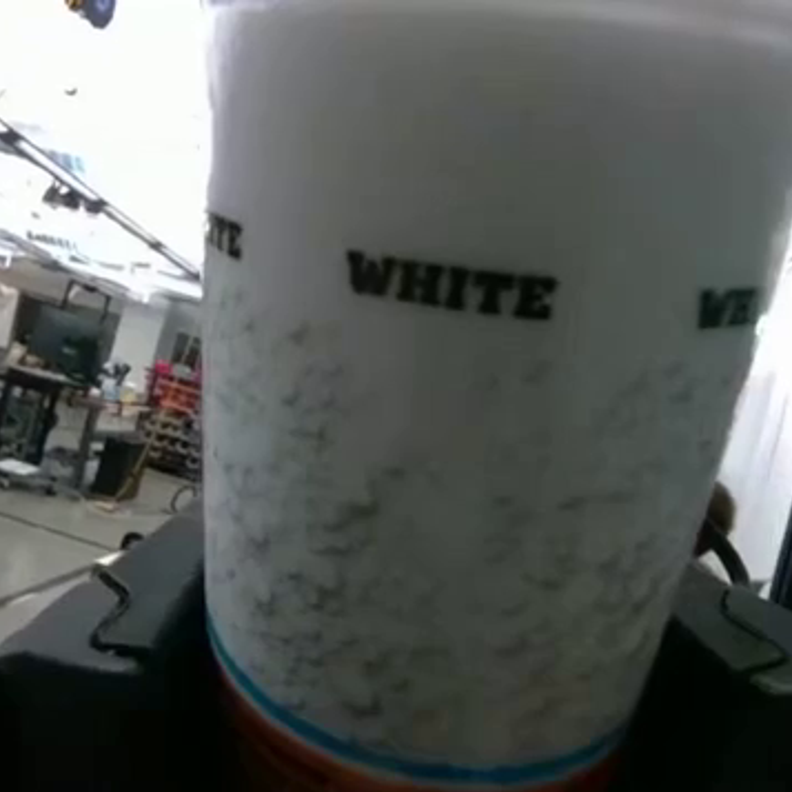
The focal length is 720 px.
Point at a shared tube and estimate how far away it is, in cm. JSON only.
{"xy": [475, 400], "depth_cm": 5.3}
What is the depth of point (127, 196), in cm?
499.6
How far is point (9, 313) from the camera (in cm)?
521.5
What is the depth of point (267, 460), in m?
0.060
